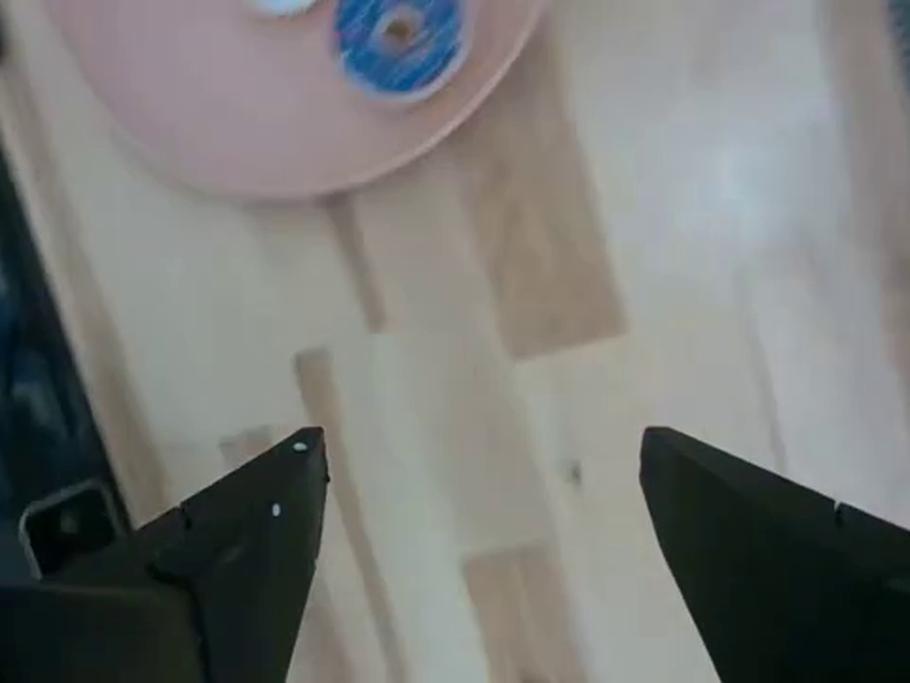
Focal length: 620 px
Output the position of the small blue donut minus the position of the fingertips, along camera axes x right, y down, z forward, in millimeters. Answer: -20, -127, 107
